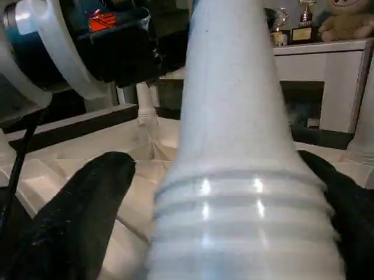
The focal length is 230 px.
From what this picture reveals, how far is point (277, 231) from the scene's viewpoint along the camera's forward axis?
0.176 ft
